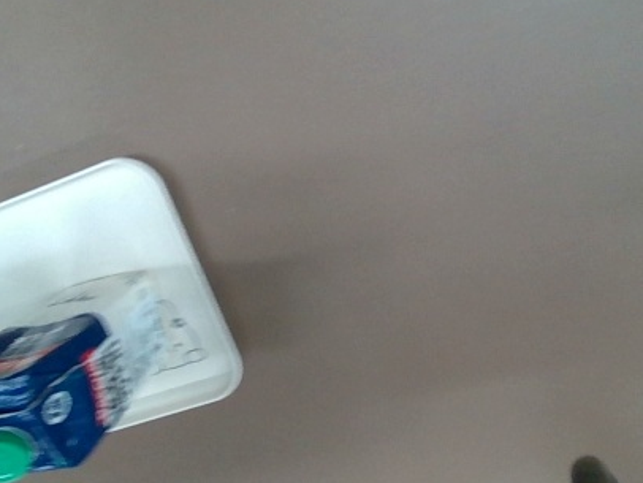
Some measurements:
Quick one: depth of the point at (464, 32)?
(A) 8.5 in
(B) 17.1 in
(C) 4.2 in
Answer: B
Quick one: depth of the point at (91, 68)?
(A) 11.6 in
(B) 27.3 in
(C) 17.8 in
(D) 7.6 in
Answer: C
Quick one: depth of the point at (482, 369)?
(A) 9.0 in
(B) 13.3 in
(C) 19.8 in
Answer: C
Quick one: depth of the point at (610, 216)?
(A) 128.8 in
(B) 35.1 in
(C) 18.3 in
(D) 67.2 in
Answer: C
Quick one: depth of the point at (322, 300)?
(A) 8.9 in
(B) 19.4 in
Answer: B
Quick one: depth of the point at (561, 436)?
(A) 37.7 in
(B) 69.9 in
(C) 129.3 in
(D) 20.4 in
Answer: D
